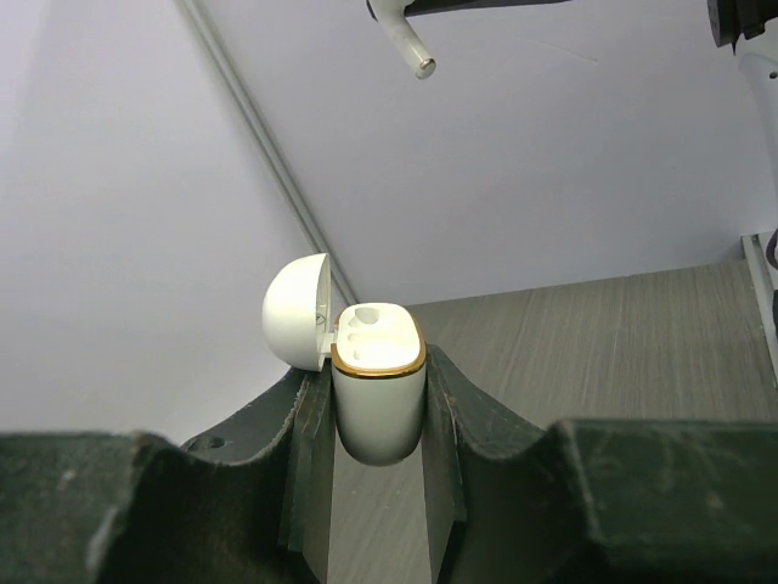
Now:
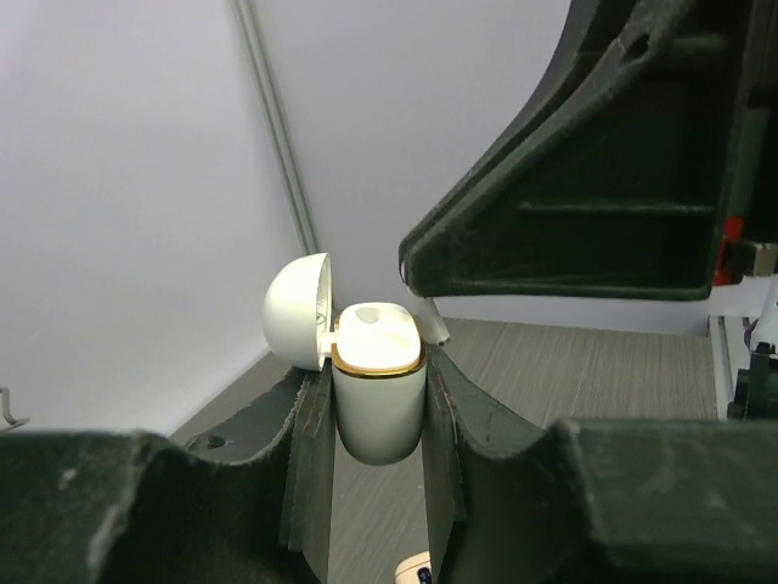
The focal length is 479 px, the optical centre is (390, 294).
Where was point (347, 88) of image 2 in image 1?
[325, 94]
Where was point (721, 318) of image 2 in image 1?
[755, 236]
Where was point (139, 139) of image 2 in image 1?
[139, 191]
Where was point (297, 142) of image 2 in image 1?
[290, 159]
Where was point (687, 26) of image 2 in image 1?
moved
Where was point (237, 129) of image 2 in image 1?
[230, 160]
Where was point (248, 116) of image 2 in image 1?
[238, 144]
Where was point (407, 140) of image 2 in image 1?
[394, 131]
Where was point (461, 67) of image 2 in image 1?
[430, 46]
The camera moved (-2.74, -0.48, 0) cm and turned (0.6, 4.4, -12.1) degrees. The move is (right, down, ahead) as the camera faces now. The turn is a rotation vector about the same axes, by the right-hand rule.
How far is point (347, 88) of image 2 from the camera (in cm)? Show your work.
Match in image 1: (325, 94)
Lens distortion: small
Corrected for the turn = (325, 94) rotated by (-0.6, -4.4, 12.1) degrees = (331, 85)
Disparity in x = 331 − 347 = -16 px
Pixels from centre = 331 − 390 = -59 px
Depth = (focal length × move right − pixels from centre × move ahead) / disparity = (479 × (-2.74) − (-59) × 0) / (-16) = (-1312.46 − 0) / (-16) = -1312.46 / (-16) = 82.0 cm
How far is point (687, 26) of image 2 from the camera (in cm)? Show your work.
Match in image 1: it moved, so can't triangulate
Estimated depth ≈ 10.9 cm
